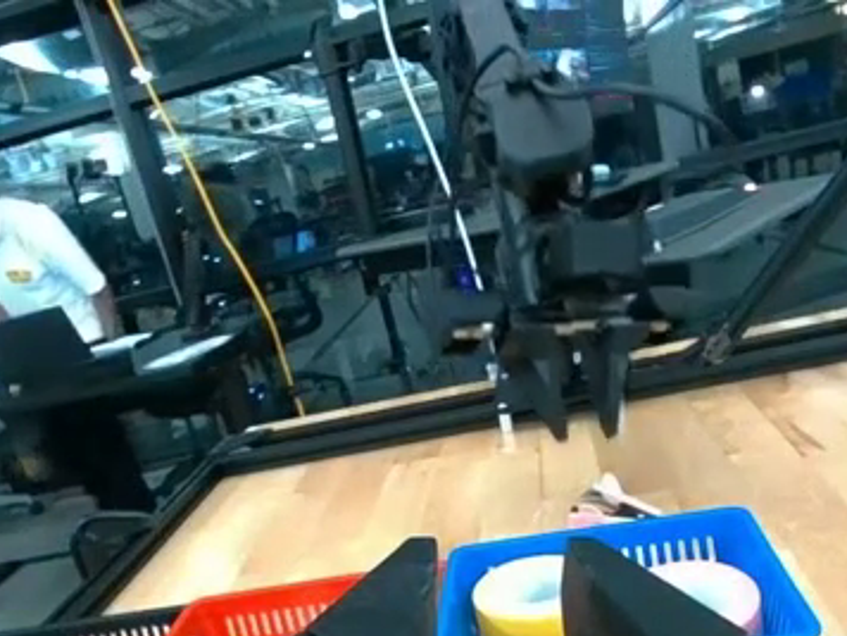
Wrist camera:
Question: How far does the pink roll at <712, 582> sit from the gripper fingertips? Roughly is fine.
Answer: 26 cm

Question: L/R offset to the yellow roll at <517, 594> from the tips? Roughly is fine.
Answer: right by 3 cm

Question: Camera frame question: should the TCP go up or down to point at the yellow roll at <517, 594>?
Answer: down

